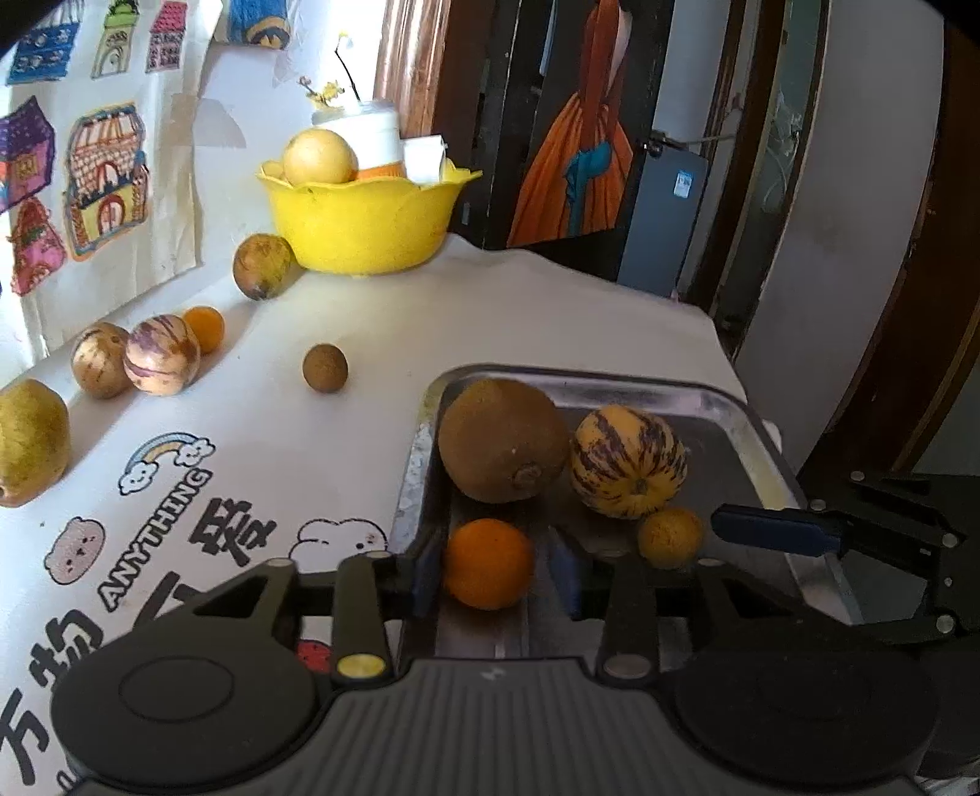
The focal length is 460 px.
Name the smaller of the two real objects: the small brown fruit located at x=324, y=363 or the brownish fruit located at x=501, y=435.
The small brown fruit
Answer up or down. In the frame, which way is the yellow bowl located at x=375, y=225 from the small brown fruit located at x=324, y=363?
Up
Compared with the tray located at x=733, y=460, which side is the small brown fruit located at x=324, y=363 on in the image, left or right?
Left
